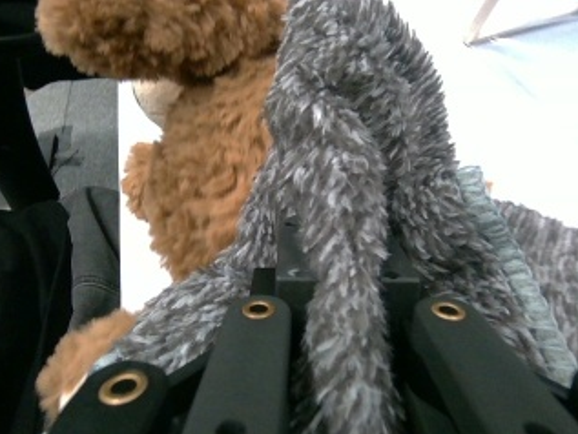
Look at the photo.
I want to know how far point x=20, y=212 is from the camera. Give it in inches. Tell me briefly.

Relative to the camera, point x=20, y=212 sits at a depth of 16.1 in.

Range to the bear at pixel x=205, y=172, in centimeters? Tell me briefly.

The z-distance from the camera to the bear at pixel x=205, y=172 is 16.9 cm.

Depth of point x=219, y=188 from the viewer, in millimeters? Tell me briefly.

Looking through the camera, point x=219, y=188 is about 167 mm away.

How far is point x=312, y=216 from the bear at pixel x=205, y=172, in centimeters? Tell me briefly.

The segment joining point x=312, y=216 and the bear at pixel x=205, y=172 has a length of 9.4 cm.

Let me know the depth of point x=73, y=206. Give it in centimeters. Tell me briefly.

The camera sees point x=73, y=206 at a depth of 40.7 cm.

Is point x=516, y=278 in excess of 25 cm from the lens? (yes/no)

No

